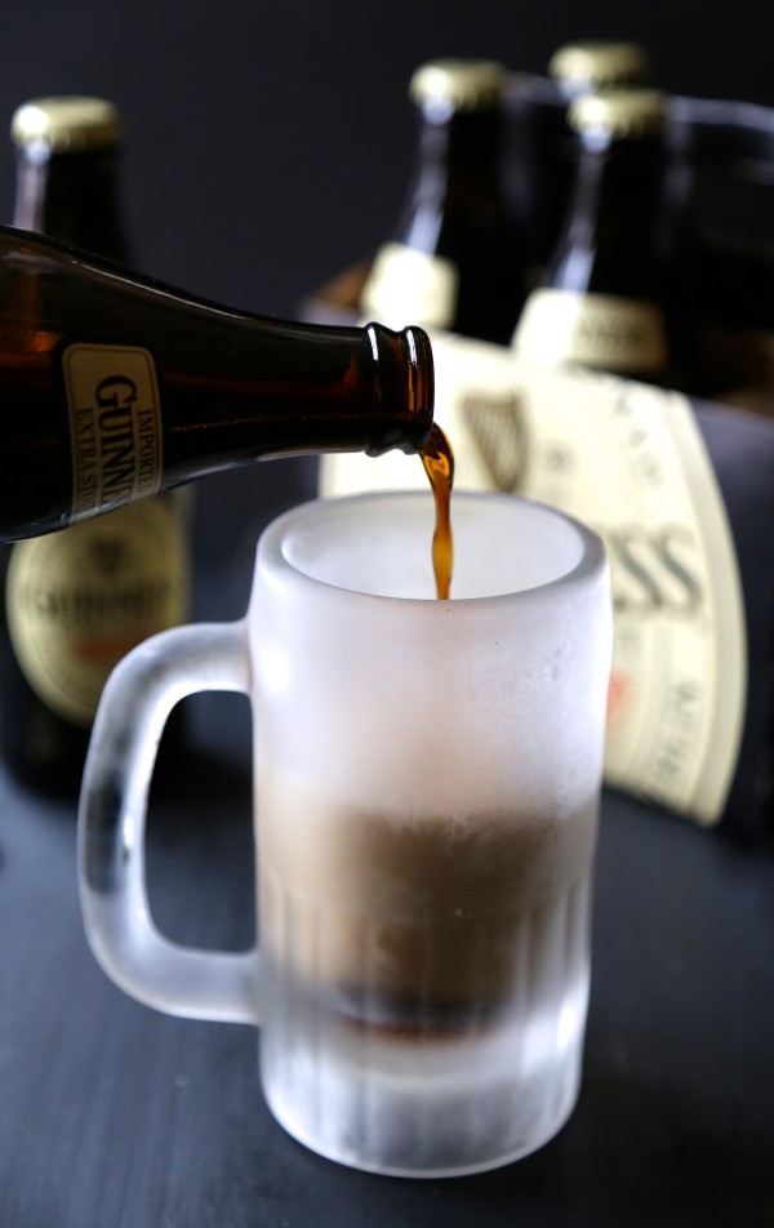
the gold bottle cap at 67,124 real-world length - 0.032 m
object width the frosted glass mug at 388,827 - 0.120 m
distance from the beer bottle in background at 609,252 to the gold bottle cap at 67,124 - 0.195 m
